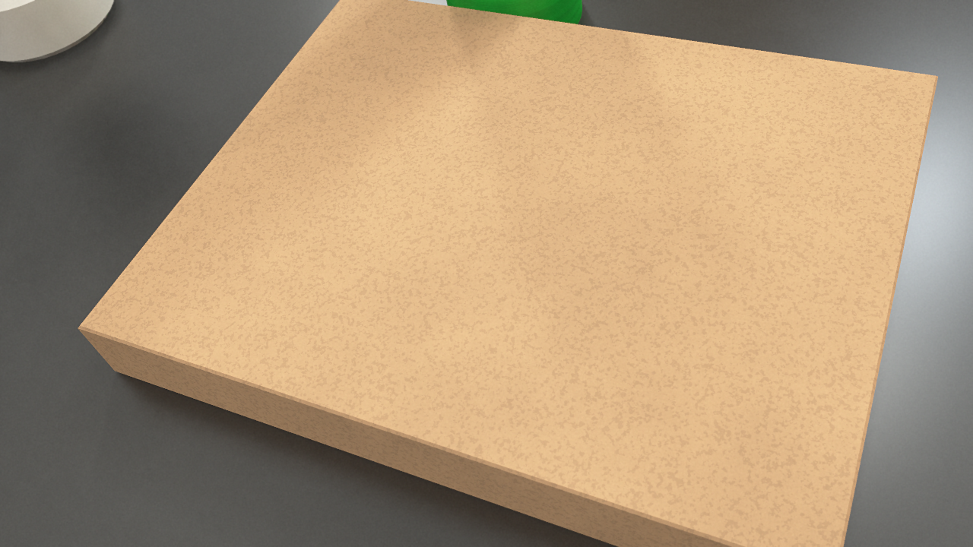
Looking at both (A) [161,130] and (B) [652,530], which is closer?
(B) [652,530]

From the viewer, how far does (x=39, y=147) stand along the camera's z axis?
0.40m

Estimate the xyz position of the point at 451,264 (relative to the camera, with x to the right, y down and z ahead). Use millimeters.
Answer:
(-11, -3, 290)

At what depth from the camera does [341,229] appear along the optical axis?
306 millimetres

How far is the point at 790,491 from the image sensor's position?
0.23m

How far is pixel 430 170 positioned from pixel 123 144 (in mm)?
159

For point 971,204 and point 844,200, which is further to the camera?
point 971,204

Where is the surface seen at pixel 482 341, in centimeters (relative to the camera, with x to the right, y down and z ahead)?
(-0.1, 2.0, 26.9)

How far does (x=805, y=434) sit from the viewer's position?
23.7cm

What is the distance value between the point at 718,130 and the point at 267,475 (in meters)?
0.19

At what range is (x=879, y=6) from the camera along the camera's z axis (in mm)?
380

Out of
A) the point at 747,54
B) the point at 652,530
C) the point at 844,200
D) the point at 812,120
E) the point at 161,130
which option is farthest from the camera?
the point at 161,130

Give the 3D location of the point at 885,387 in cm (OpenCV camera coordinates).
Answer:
(12.0, 3.4, 27.2)

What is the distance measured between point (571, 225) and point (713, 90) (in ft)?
0.26

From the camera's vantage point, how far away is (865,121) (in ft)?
0.99

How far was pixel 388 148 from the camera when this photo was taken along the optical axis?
32.7cm

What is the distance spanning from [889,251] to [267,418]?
0.20 m

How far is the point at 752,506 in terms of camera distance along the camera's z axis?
22.7cm

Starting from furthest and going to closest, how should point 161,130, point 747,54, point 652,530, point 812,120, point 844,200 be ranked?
point 161,130, point 747,54, point 812,120, point 844,200, point 652,530

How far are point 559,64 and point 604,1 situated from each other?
83 millimetres

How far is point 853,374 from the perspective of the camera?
0.806 ft

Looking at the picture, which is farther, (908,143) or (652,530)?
(908,143)

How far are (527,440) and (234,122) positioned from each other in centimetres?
21.9
